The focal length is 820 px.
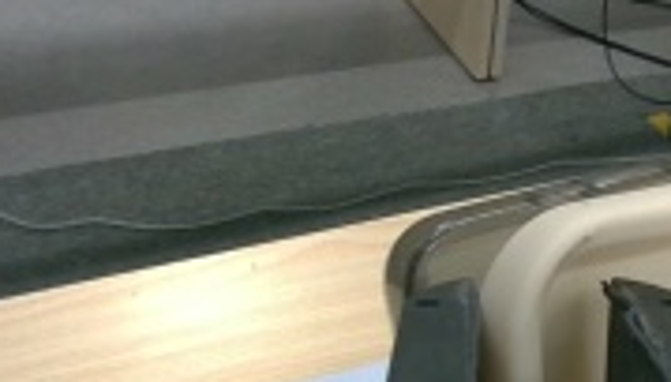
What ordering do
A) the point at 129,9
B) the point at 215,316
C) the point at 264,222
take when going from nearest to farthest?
the point at 215,316 → the point at 264,222 → the point at 129,9

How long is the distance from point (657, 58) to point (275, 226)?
0.997 metres

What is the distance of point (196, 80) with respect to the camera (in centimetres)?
179.9

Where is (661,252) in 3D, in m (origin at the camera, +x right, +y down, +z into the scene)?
(0.049, 0.009, 0.116)

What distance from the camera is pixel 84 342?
0.319 metres

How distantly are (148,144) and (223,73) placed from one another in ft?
0.935

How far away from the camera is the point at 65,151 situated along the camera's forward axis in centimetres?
160.3

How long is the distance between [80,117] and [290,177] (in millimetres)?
455

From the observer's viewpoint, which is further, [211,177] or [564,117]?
[564,117]

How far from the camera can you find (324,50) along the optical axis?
1892 millimetres

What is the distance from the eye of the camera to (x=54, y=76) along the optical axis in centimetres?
181.7

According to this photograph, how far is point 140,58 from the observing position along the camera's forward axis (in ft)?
6.165

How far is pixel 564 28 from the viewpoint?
1.971 meters

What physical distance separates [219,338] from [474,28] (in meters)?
1.503

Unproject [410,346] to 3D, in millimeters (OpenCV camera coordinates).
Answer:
(8, 17, 88)

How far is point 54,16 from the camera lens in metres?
2.032

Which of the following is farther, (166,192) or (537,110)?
(537,110)

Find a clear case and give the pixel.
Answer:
(474, 230)
